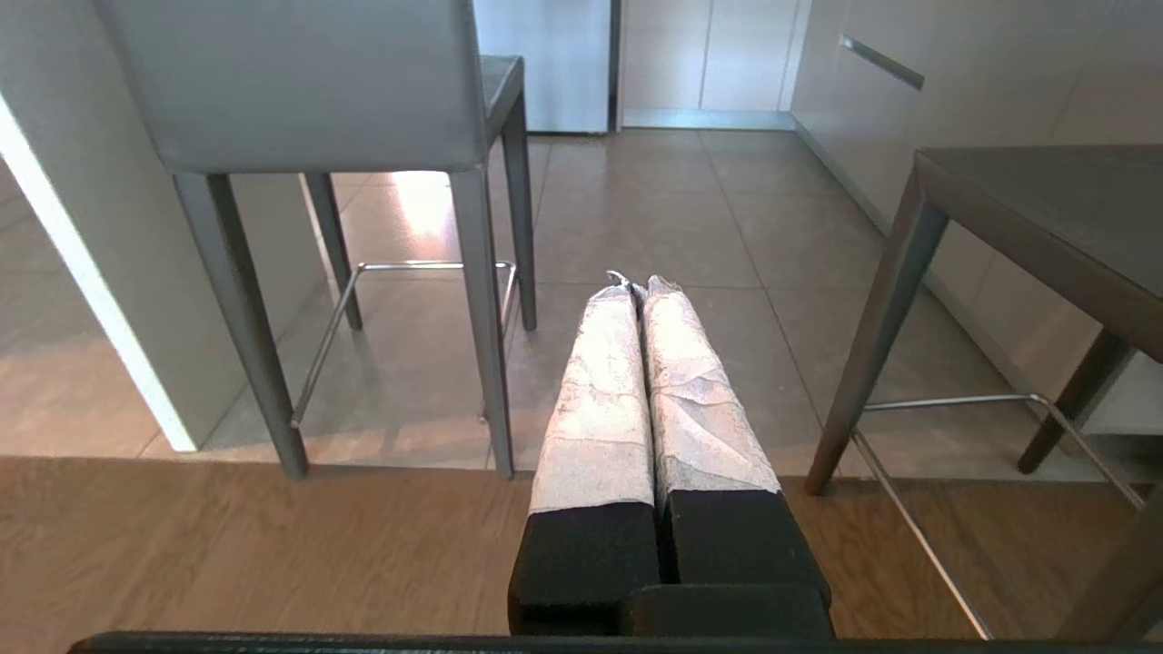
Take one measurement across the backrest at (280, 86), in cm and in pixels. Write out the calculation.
Physical size ≈ 36.8 cm
Edge pixels: (130, 86), (481, 86)
Size in the image = 481 − 130 = 351 px
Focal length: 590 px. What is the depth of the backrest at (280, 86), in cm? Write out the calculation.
Distance = focal length × physical size ÷ size in the image = 590 × 36.8 ÷ 351 = 61.9 cm
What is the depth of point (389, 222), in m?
1.773
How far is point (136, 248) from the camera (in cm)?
87.0
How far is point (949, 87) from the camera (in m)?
1.310
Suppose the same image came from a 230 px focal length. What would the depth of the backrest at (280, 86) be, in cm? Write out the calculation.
Distance = focal length × physical size ÷ size in the image = 230 × 36.8 ÷ 351 = 24.1 cm
